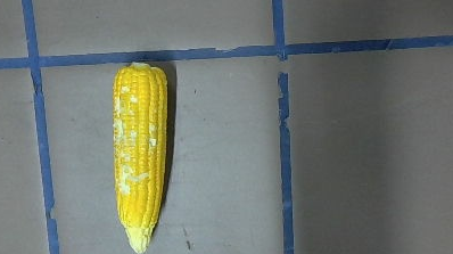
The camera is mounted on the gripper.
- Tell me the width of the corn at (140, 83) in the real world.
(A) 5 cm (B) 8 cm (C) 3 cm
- (A) 5 cm
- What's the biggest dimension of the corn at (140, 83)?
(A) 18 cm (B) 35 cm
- (A) 18 cm
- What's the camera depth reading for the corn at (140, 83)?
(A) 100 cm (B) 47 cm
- (B) 47 cm
